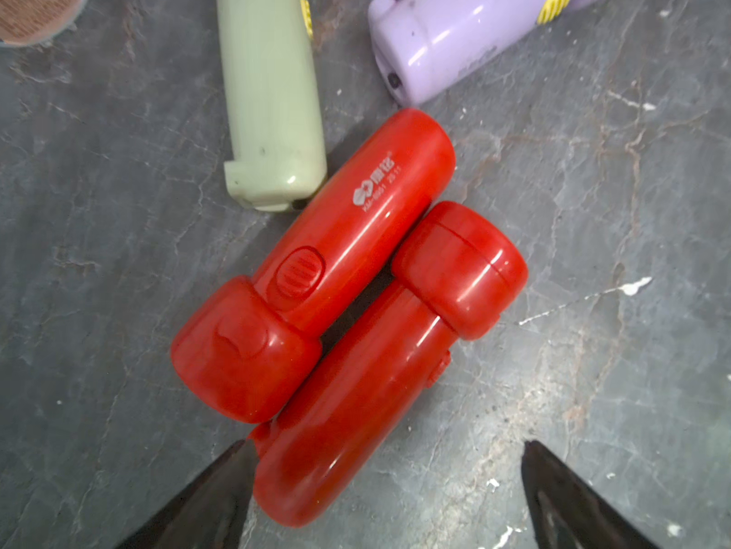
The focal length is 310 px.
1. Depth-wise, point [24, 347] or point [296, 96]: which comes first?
point [296, 96]
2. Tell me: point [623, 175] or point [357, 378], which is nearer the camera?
point [357, 378]
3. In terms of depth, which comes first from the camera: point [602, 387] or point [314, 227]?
point [314, 227]
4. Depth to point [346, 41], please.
0.154 m
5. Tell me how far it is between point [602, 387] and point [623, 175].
0.097 m
